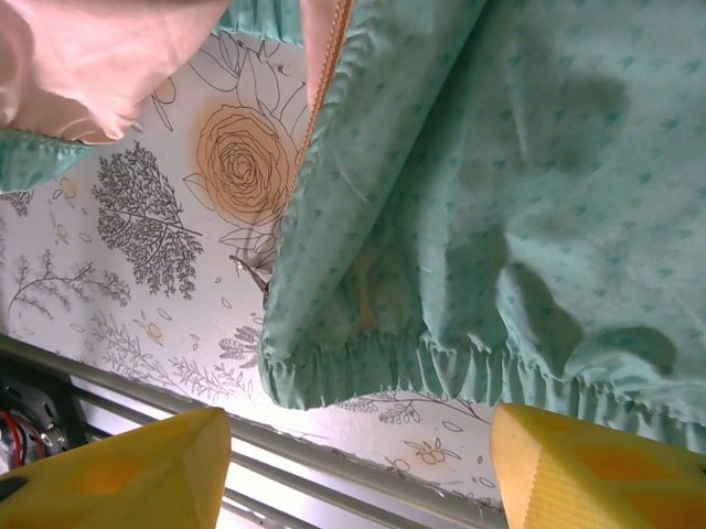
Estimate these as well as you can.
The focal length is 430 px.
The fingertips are 46 mm off the tabletop.
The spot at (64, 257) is 0 mm above the tabletop.
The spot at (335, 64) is 15 mm above the tabletop.
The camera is 109 mm above the tabletop.
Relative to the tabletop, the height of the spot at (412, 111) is 20 mm.
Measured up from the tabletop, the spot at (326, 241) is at 27 mm.
